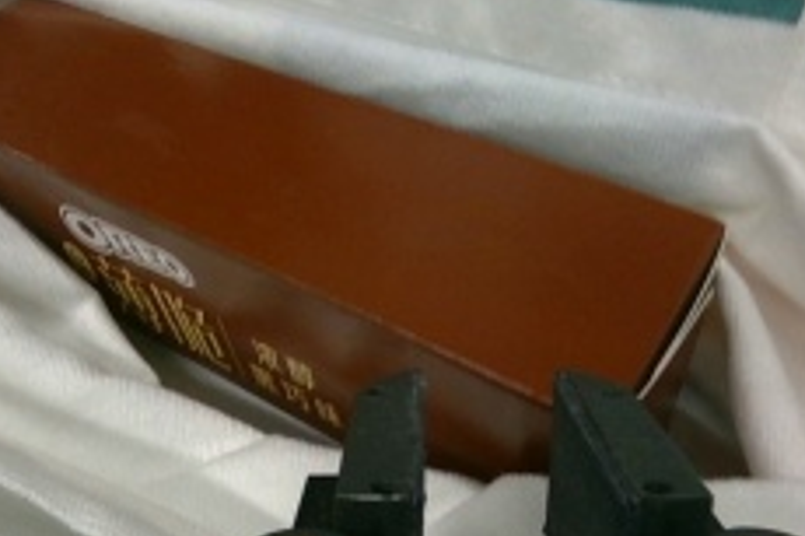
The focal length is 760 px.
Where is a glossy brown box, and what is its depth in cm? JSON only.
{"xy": [330, 239], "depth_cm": 12.8}
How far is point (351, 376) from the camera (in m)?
0.120
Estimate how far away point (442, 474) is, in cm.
12.1
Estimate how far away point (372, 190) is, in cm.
13.4
